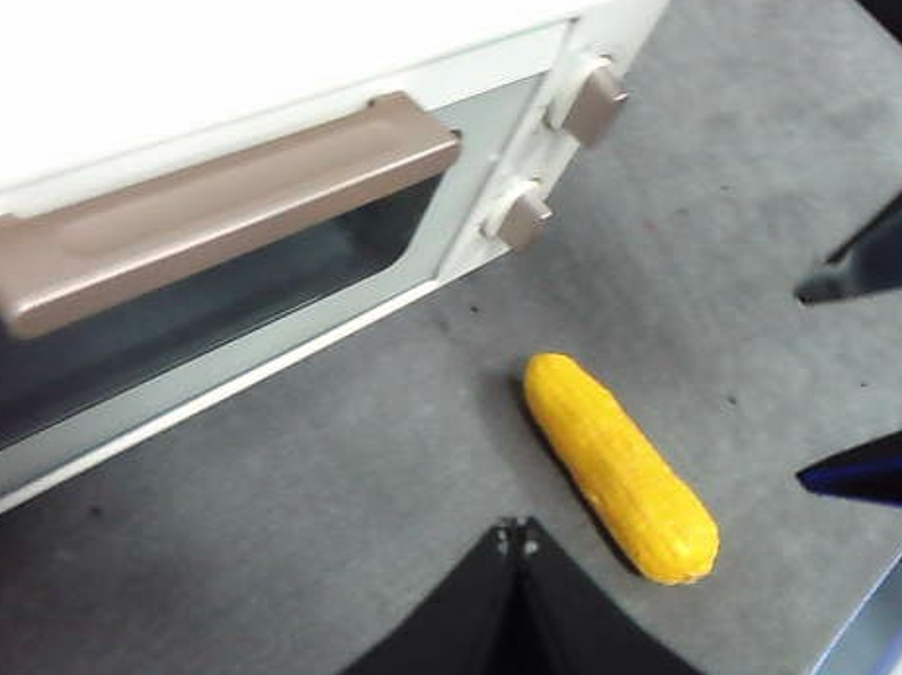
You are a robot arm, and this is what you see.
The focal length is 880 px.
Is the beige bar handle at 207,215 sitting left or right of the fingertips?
Left
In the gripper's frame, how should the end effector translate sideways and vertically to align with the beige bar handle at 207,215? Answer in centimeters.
Left: 7.5 centimeters, then up: 3.1 centimeters
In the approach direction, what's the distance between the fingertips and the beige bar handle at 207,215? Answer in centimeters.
10.8 centimeters
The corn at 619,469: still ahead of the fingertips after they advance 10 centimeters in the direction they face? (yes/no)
Yes
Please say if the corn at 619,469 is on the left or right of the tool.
Right
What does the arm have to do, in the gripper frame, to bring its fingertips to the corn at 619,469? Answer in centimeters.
Right: 4.9 centimeters, then down: 12.3 centimeters, then forward: 27.8 centimeters
